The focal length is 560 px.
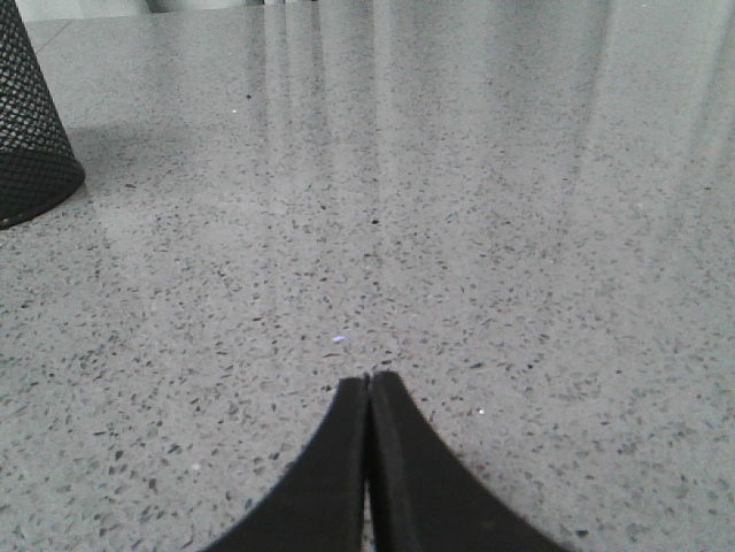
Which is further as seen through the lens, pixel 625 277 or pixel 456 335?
pixel 625 277

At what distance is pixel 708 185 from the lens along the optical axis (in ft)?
0.839

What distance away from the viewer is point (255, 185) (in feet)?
0.904

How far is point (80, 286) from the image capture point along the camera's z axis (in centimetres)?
21.8

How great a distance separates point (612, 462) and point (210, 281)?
5.89 inches

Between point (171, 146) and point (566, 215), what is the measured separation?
213 mm

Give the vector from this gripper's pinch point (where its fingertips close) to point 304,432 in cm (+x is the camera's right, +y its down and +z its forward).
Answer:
(-2.0, 1.6, 4.3)

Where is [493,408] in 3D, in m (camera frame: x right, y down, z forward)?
(0.035, 0.042, 0.164)

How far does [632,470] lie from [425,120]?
0.231 meters

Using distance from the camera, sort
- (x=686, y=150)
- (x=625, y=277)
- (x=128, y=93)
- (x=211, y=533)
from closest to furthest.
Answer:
(x=211, y=533) < (x=625, y=277) < (x=686, y=150) < (x=128, y=93)

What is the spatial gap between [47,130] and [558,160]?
0.246 m

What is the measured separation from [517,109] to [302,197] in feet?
0.492

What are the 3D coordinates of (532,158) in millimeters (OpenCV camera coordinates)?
(81, -53, 285)

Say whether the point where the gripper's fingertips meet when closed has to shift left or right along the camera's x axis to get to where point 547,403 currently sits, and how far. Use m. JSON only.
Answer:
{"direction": "right", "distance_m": 0.050}

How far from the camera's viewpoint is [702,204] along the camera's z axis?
0.803 feet

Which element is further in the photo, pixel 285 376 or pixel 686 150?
pixel 686 150

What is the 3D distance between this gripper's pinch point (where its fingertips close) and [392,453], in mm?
35

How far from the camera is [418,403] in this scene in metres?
0.167

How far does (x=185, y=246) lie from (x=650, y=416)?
18.2 centimetres

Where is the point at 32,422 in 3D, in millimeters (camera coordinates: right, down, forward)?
(-100, 47, 167)

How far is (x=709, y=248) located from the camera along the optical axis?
8.66 inches

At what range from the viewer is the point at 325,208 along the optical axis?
25.6 cm

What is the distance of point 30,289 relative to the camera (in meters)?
0.218

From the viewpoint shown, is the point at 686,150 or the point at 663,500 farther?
the point at 686,150

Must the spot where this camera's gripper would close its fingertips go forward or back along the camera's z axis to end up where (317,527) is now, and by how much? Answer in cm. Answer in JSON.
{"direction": "back", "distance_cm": 5.2}

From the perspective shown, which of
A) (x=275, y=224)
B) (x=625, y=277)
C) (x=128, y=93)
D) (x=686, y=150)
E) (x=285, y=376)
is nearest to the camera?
(x=285, y=376)

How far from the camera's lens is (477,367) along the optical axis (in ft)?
0.581
